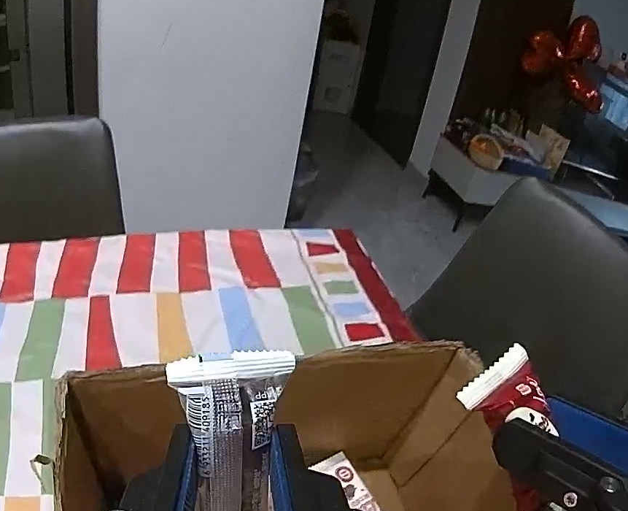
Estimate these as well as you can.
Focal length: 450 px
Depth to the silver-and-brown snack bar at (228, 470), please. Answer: 4.1 inches
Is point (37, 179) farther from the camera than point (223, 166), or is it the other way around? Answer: point (223, 166)
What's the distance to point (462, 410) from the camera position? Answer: 10.2 inches
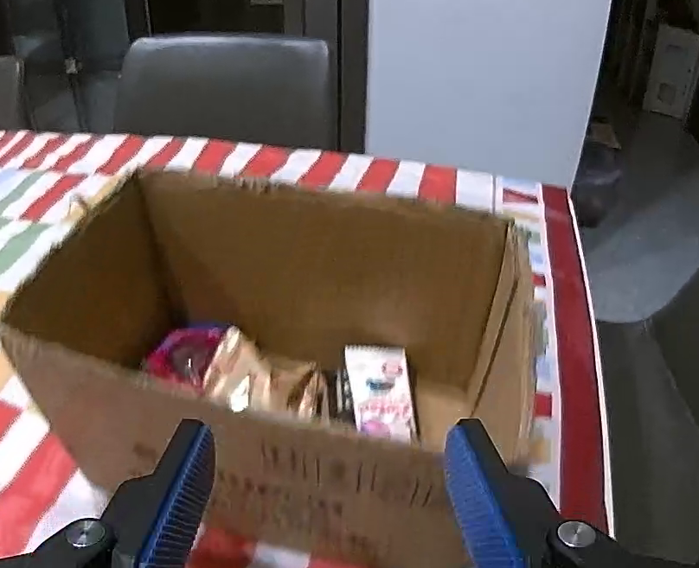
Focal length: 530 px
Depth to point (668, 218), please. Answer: 76.8 inches
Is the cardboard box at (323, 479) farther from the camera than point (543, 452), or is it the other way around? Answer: point (543, 452)
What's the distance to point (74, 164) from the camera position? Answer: 25.1 inches
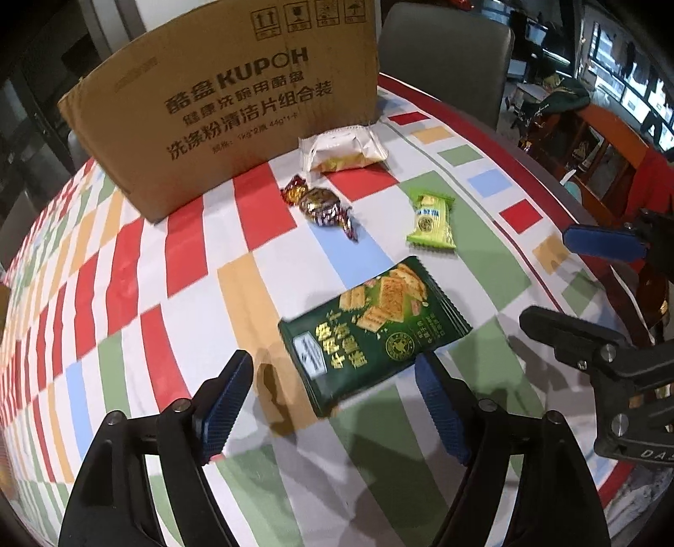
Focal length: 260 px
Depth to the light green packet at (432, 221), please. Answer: 5.6 inches
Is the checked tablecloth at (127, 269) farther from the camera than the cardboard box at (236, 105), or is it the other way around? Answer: the checked tablecloth
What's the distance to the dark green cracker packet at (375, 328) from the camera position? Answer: 4.8 inches
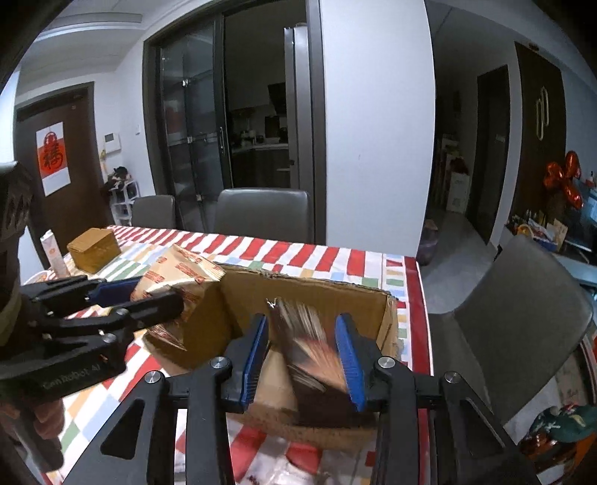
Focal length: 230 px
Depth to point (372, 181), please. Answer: 46.8 inches
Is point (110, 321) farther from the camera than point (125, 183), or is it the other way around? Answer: point (125, 183)
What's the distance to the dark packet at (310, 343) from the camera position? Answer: 4.4 inches
